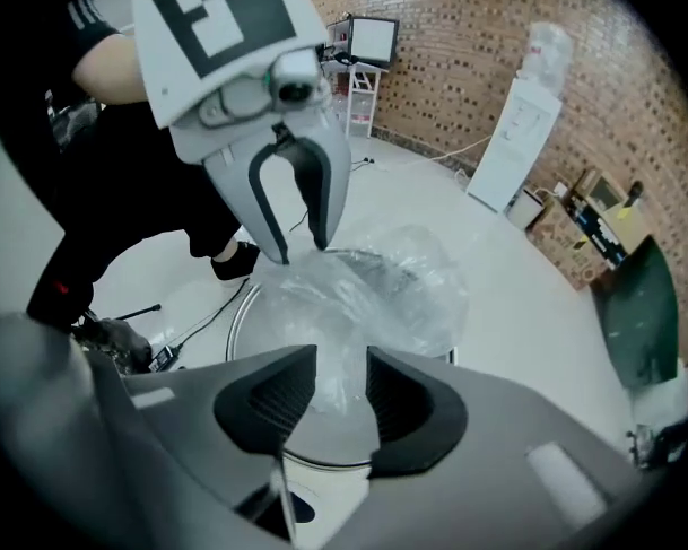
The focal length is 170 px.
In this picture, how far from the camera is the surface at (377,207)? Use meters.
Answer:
Close to 0.794 m.
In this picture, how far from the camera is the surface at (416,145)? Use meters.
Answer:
Close to 1.369 m.
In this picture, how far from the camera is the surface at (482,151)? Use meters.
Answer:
Close to 0.987 m.
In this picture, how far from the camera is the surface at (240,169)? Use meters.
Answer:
Close to 0.084 m.
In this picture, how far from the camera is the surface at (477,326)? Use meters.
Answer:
Close to 0.489 m.
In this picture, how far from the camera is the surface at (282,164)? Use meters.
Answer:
Close to 1.032 m.
